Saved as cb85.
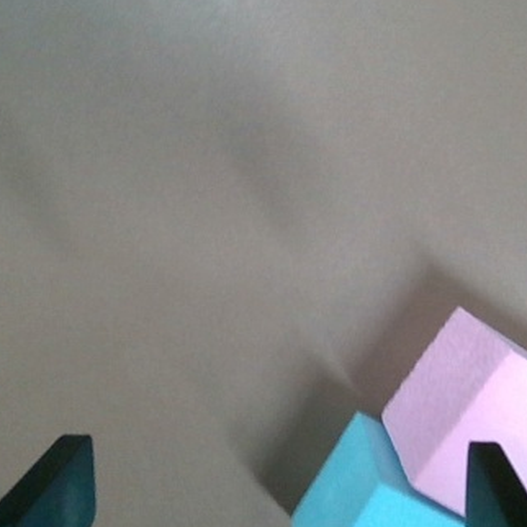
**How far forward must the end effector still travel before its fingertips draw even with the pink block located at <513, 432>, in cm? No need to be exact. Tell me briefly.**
About 6cm along the axis.

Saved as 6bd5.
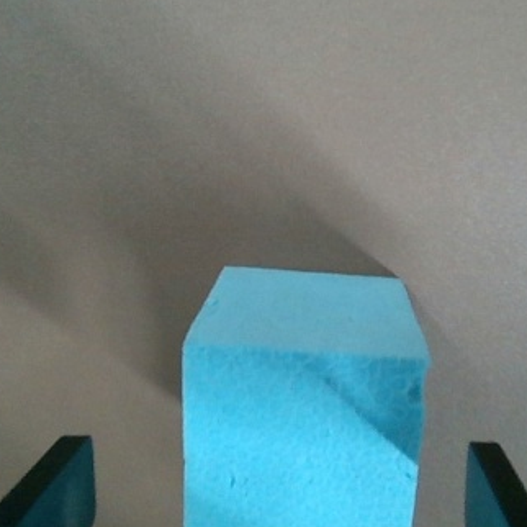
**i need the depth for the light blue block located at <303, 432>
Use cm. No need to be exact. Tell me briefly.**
Depth: 16cm.

